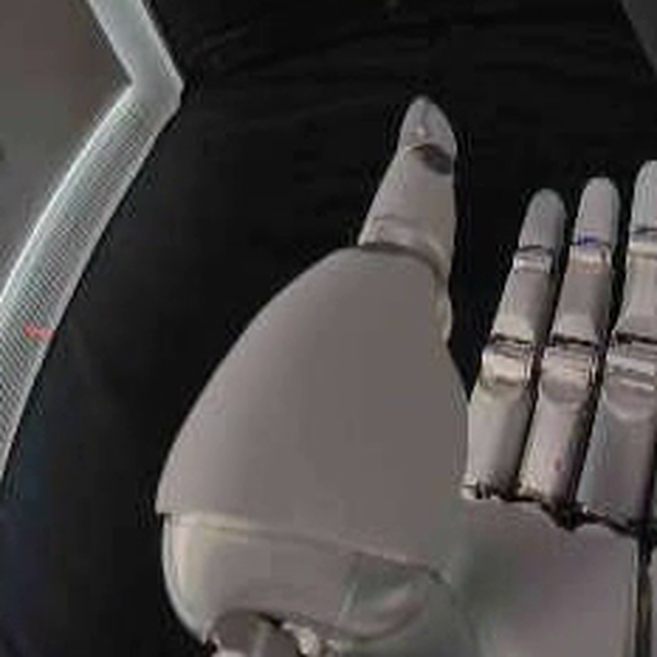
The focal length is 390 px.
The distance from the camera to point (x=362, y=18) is 119 centimeters.
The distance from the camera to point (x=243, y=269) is 110 centimeters.
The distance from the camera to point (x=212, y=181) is 134 centimeters.
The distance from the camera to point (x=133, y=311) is 129 centimeters.
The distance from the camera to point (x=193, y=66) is 164 centimeters.
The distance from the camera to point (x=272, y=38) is 138 centimeters.
